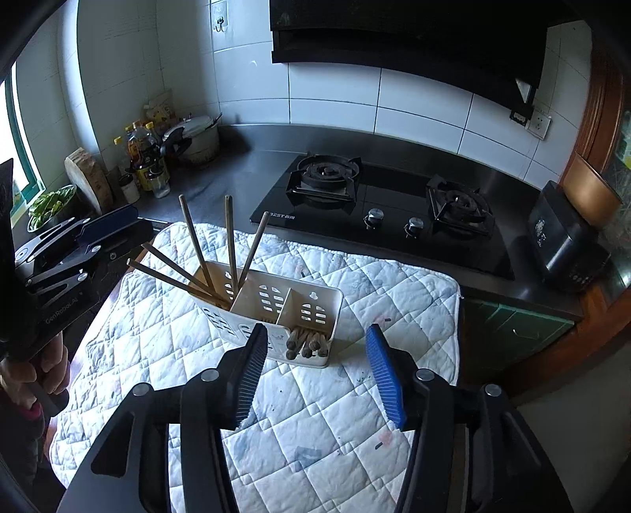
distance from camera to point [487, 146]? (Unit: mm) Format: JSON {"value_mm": 646}
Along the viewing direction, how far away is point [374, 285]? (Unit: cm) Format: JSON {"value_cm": 46.1}
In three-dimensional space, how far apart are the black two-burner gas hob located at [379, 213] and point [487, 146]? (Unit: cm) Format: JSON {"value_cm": 57.1}
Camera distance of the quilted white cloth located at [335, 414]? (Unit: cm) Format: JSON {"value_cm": 31.1}
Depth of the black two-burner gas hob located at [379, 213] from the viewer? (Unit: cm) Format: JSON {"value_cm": 59.5}
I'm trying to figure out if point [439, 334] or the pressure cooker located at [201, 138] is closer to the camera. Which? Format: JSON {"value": "point [439, 334]"}
